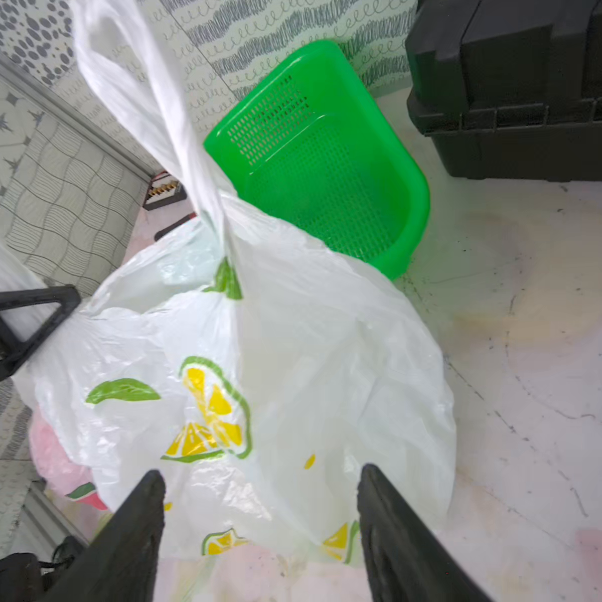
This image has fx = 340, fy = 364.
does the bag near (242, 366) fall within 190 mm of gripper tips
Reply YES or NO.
YES
